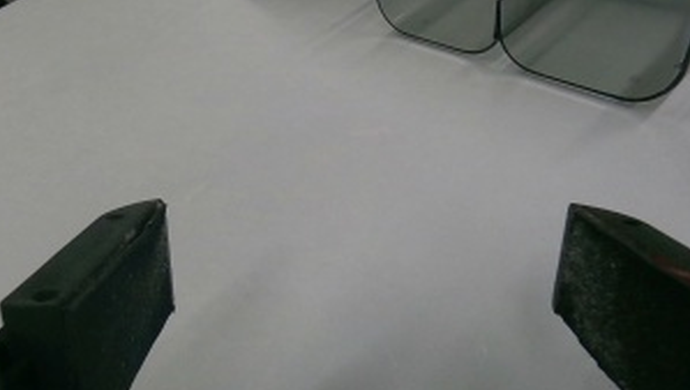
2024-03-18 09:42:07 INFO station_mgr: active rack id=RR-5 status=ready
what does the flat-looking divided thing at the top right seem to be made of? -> clear or smoky plastic, maybe glass
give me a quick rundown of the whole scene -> The view looks down at a mostly bare, light grey surface with soft shadows. A dark gripper finger comes in from each side at the bottom, with a gap between them. At the top right, two rounded see-through compartments with dark rims are partly cut off by the frame.
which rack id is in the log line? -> RR-5
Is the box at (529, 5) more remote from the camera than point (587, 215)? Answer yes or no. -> yes
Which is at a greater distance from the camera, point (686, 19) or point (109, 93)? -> point (109, 93)
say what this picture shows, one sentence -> Two dark gripper fingers are held open over a plain pale grey surface, with part of a see-through container with dark edges at the top right.
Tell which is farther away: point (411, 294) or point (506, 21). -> point (506, 21)
